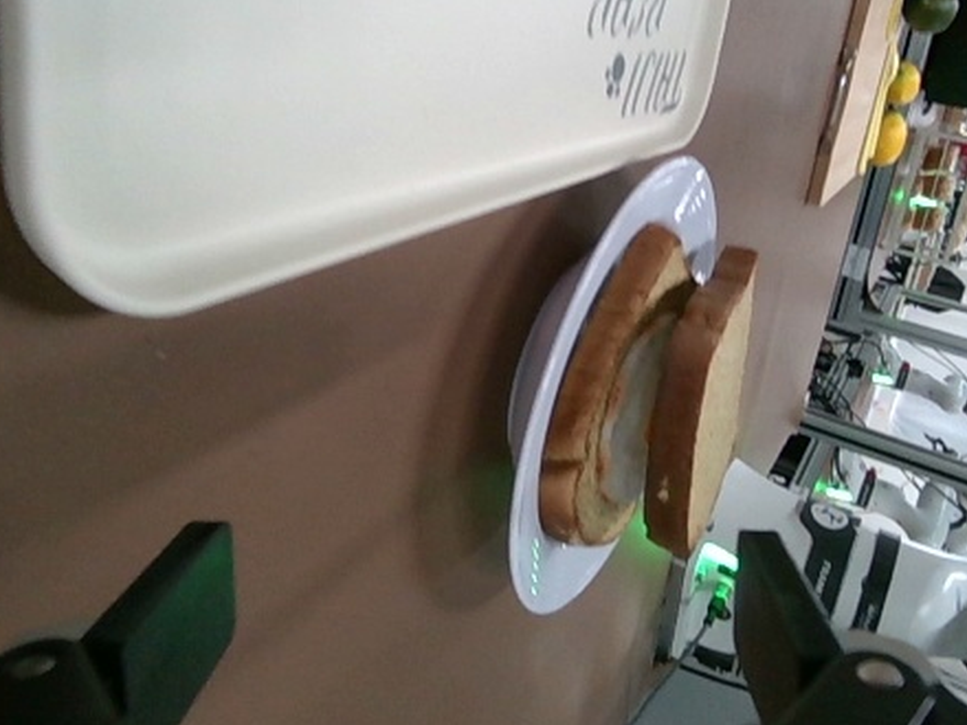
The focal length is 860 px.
Hooking the plate located at (675, 198) and towing it rightward across the picture would take it which way, toward the centre or away from the centre?
1: toward the centre
2: away from the centre
Answer: 2: away from the centre
Which direction, right or left, would you tug the plate located at (675, 198) to get it nearer the middle of the image?
1: left
2: right
Answer: 1: left
